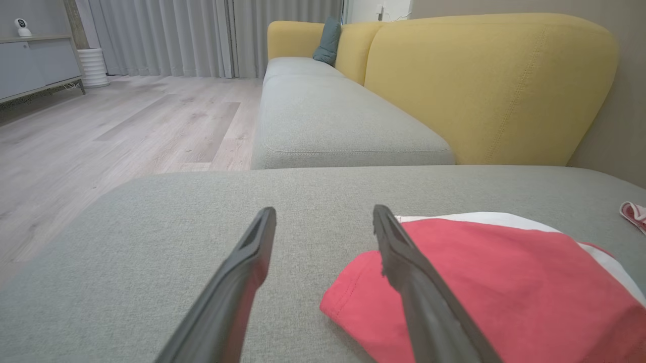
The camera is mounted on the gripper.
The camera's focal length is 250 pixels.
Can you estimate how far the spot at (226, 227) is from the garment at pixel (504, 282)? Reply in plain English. Straight line: 277 mm.
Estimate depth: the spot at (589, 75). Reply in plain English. About 547 mm.
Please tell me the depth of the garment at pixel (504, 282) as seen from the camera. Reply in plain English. 171 mm from the camera.
